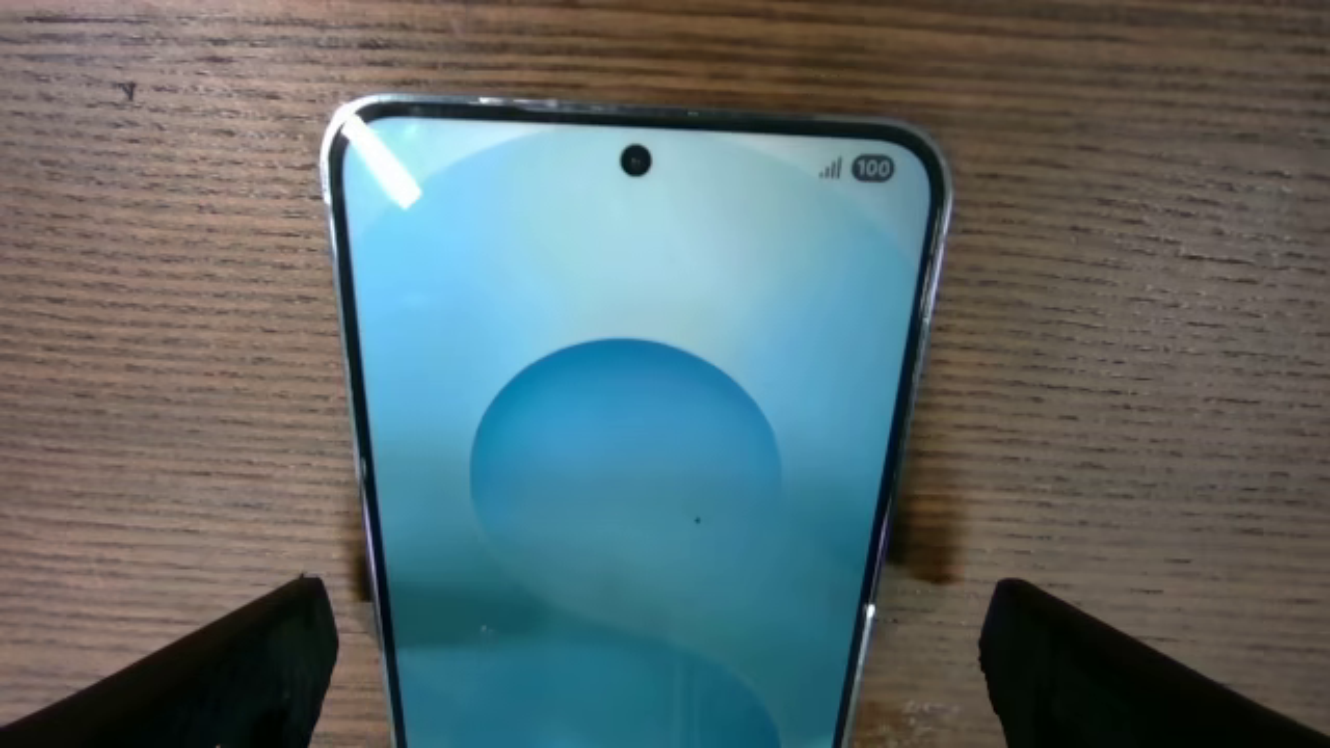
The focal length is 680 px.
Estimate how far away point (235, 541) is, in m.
0.102
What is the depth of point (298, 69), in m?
0.081
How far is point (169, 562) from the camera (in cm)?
10.3
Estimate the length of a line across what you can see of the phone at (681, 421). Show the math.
Real span ≈ 7.5 cm
Endpoints: (354, 421), (907, 421)
Span in pixels = 907 - 354 = 553 px
